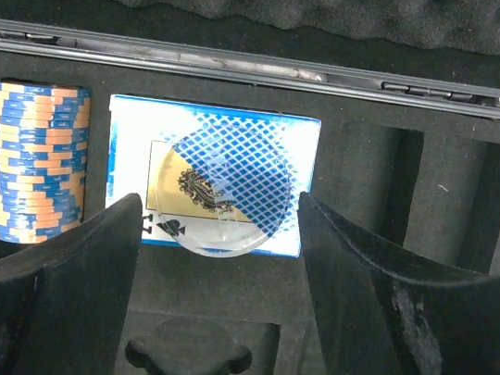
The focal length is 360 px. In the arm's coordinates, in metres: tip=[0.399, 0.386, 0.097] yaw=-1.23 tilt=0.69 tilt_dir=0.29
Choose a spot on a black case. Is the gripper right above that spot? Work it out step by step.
Black case: at (422, 155)
Where the gripper would land: (221, 194)
Offset right in the image: about 0.096 m
Offset up in the image: about 0.014 m
Image right, in the arm's axes = (cos(yaw), sin(yaw)) = (cos(-1.23), sin(-1.23)) = (0.334, -0.942)
Image up, in the arm's axes = (-sin(yaw), cos(yaw)) = (0.942, 0.334)
Move = offset right * image right + offset up * image up = 0.096 * (0.334, -0.942) + 0.014 * (0.942, 0.334) = (0.045, -0.086) m
Goal = tip + move = (0.399, 0.386) + (0.045, -0.086) = (0.444, 0.300) m
Distance to move = sqrt(0.045^2 + (-0.086)^2) = 0.097 m
Lined up (within 0.02 m)? 0.097 >= 0.02, so no
